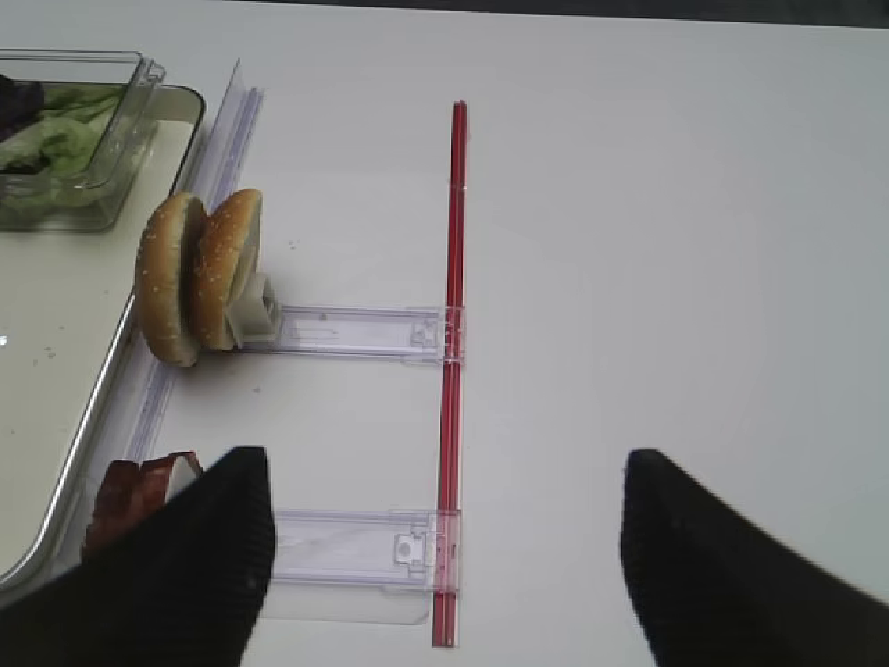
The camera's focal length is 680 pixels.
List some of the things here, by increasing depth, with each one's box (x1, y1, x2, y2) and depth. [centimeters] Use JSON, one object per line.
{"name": "red strip", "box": [432, 101, 468, 648], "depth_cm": 31.8}
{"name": "metal tray", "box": [0, 86, 206, 599], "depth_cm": 41.4}
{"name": "clear plastic container", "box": [0, 50, 165, 232], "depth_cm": 44.4}
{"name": "green lettuce", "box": [0, 85, 122, 217], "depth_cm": 47.7}

